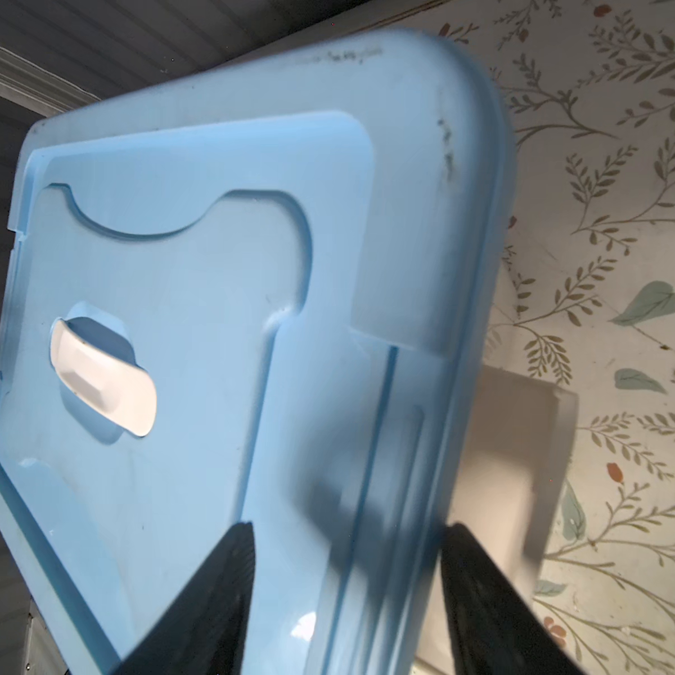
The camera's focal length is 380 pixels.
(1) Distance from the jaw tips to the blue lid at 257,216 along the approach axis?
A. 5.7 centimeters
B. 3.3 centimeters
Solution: A. 5.7 centimeters
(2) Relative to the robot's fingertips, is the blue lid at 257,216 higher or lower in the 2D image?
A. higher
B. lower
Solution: A. higher
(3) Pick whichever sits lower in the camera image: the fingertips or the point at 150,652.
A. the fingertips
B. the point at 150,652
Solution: B. the point at 150,652
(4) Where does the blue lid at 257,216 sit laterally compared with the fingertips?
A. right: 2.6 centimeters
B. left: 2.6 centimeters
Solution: B. left: 2.6 centimeters
